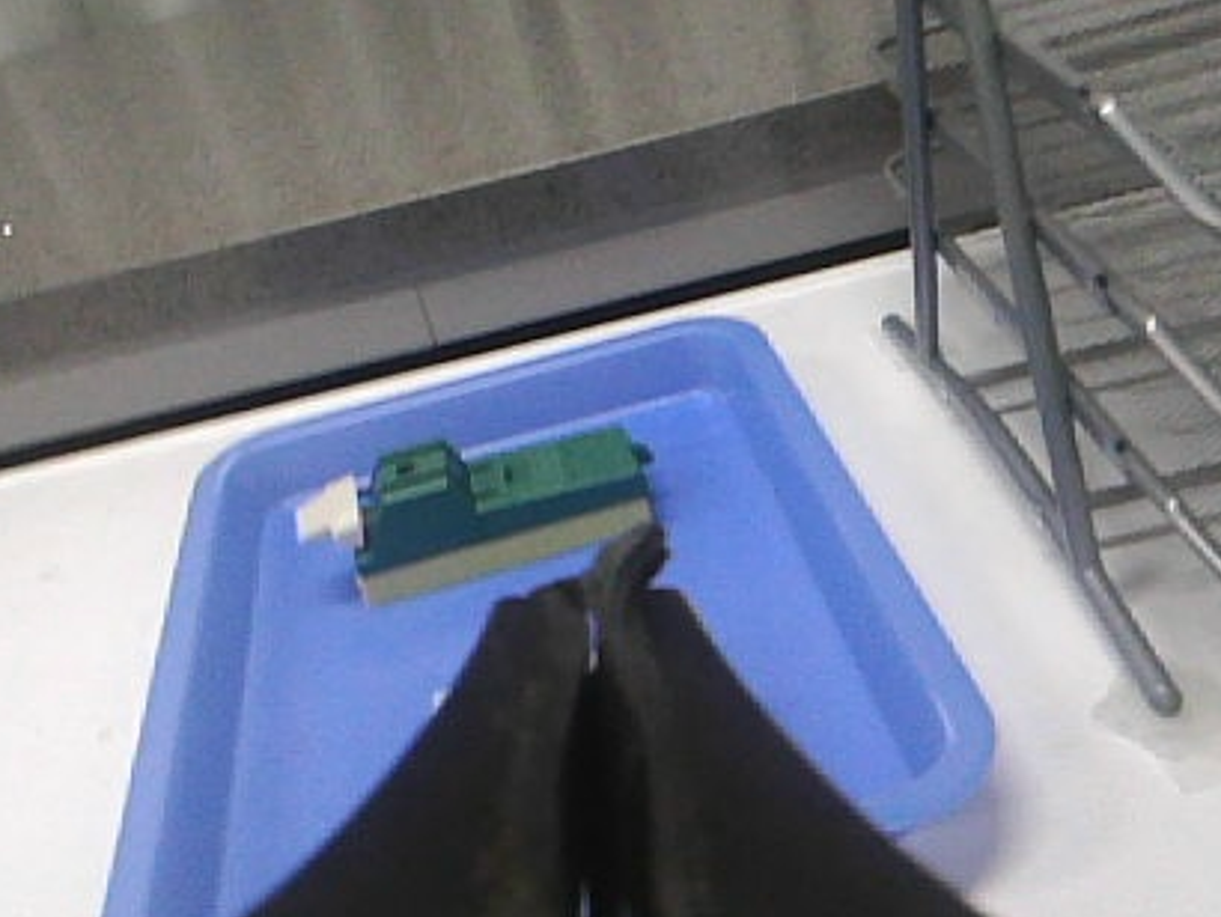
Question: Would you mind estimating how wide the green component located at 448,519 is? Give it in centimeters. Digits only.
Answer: 4.6

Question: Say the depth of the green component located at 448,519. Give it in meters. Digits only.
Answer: 0.562

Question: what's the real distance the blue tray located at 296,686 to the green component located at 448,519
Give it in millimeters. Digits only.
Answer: 83

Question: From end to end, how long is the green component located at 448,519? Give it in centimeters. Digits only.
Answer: 11.2

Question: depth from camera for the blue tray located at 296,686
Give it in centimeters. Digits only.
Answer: 54.0

